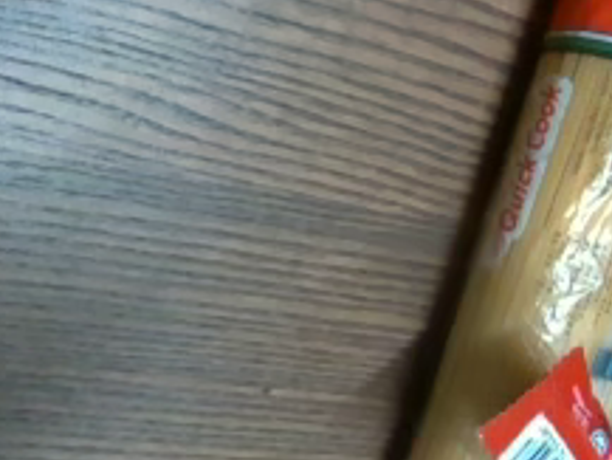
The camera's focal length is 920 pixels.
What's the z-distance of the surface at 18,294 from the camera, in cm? About 20.5 centimeters.
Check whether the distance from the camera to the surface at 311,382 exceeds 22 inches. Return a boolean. False
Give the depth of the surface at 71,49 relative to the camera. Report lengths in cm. About 20.3 centimeters.
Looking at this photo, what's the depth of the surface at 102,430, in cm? About 21.9 centimeters.
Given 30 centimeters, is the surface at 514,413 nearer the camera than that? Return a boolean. True
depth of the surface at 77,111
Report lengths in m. About 0.206 meters.
